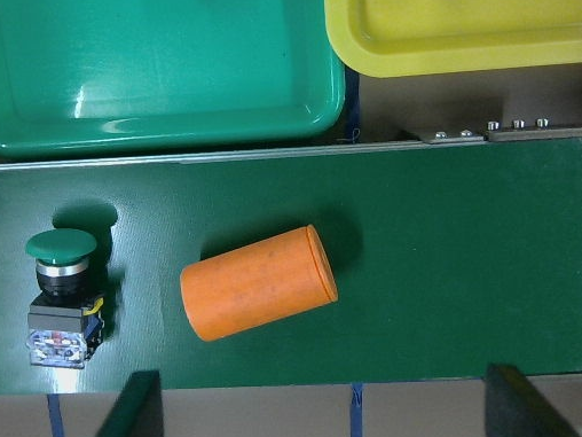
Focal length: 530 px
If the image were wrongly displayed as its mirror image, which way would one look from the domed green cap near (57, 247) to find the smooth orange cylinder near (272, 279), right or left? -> Left.
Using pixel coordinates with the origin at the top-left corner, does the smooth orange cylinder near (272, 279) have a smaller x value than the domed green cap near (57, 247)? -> No.
